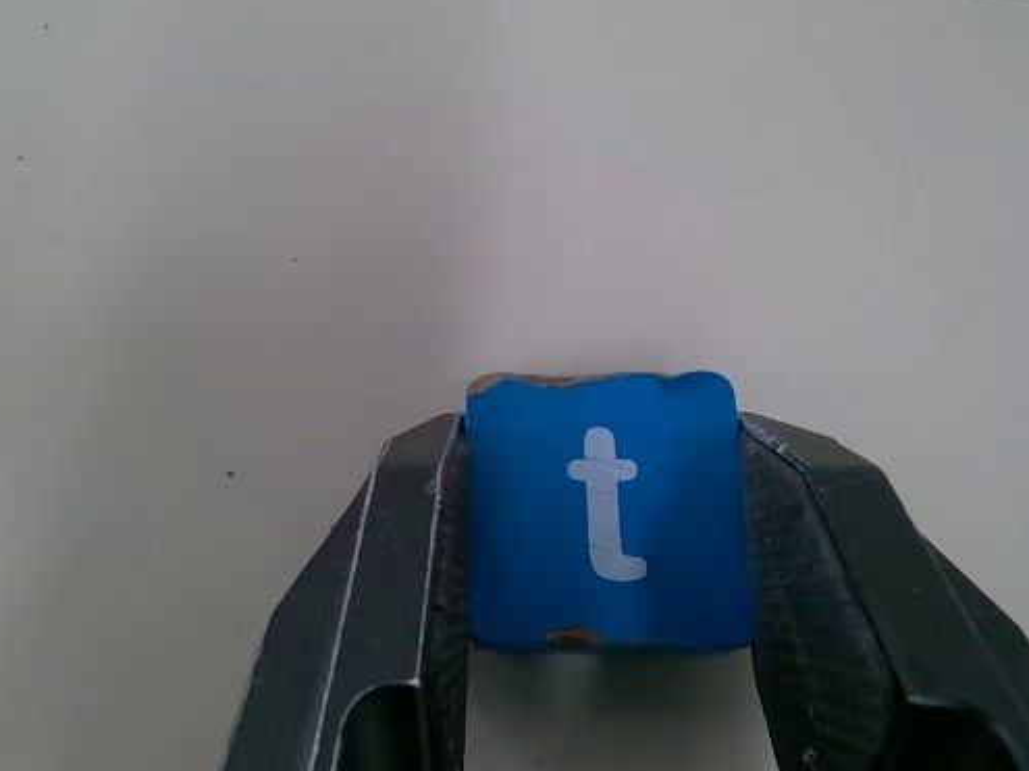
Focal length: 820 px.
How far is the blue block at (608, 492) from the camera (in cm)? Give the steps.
Physical size ~ 3.1 cm
Edges: (606, 379), (611, 649)
Size in pixels = sqrt((611 - 606)**2 + (649 - 379)**2) = 270 px
Distance = focal length * physical size / size in pixels = 820 * 3.1 / 270 = 9.4 cm
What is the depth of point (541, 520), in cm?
9.4
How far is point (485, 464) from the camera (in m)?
0.097
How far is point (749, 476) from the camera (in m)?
0.090
